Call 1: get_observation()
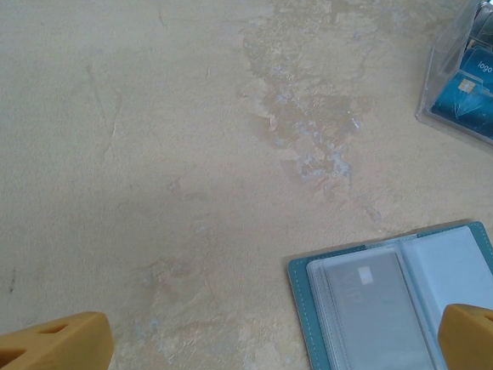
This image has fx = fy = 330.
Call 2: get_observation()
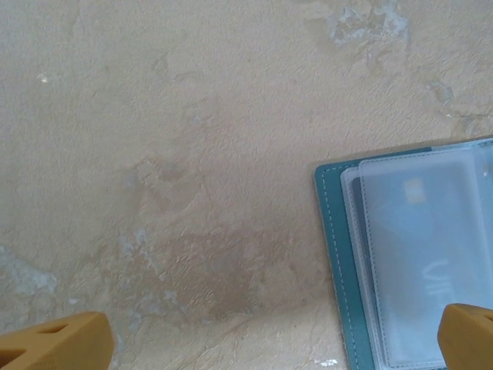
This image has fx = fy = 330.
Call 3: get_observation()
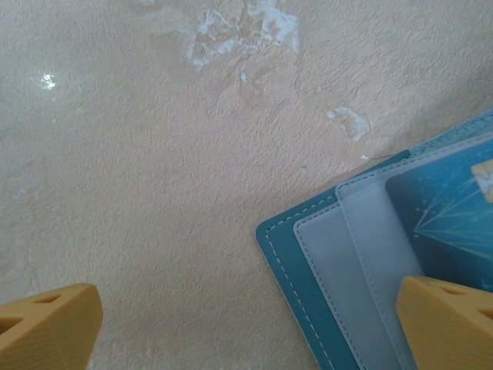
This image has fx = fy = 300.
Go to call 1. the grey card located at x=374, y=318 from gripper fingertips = 5.4 inches
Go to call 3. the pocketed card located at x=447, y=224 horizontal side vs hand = right
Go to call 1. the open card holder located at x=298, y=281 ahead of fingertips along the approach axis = 4.0 inches
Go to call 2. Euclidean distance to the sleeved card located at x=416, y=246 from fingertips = 3.5 inches
